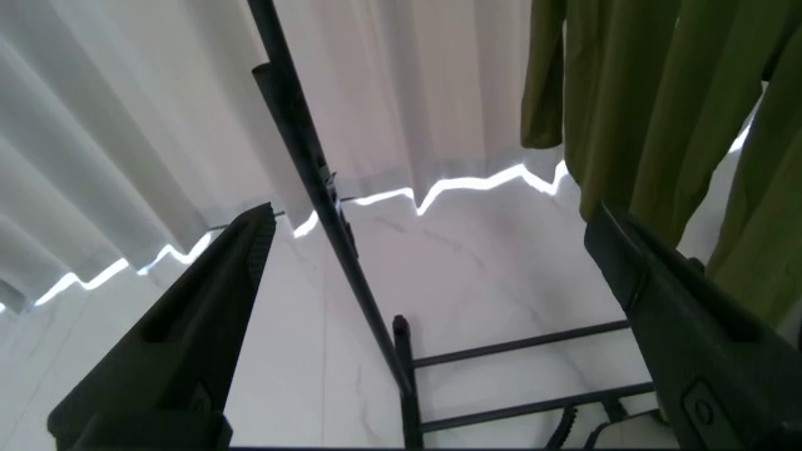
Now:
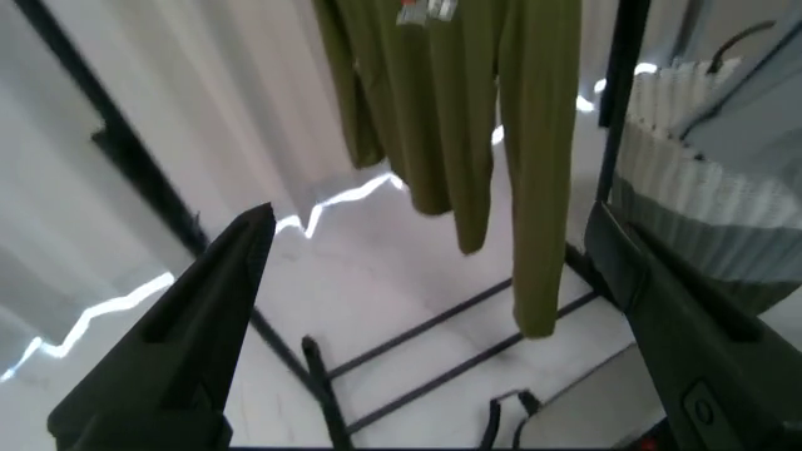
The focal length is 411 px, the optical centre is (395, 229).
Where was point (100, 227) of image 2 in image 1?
[236, 160]
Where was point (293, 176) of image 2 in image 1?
[422, 147]
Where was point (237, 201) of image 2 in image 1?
[361, 156]
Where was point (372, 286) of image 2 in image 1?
[478, 282]
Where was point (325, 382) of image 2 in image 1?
[409, 369]
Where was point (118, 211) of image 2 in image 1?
[254, 148]
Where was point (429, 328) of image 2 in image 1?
[532, 346]
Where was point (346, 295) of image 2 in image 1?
[448, 283]
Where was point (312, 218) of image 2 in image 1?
[429, 196]
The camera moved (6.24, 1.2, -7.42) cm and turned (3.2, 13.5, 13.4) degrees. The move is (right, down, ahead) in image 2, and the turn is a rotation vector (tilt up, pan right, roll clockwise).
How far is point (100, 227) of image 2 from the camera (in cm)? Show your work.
In image 1: (236, 160)
Lens distortion: small
Without the rotation = (236, 160) rotated by (-3.2, -13.5, -13.4) degrees = (102, 231)
Parallax in y = 231 - 227 = 4 px, too small to triangulate
Estimated depth ~ 114.5 cm
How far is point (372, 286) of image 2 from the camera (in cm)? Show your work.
In image 1: (478, 282)
Lens distortion: small
Without the rotation = (478, 282) rotated by (-3.2, -13.5, -13.4) degrees = (394, 295)
Parallax in x = 394 - 372 = 22 px
Pixels from centre = 394 - 395 = -1 px
Depth = (focal length * move right - pixels from centre * move ahead) / parallax = (411 * 6.24 - (-1) * (-7.42)) / 22 = (2564.64 - 7.42) / 22 = 2557.22 / 22 = 116.2 cm
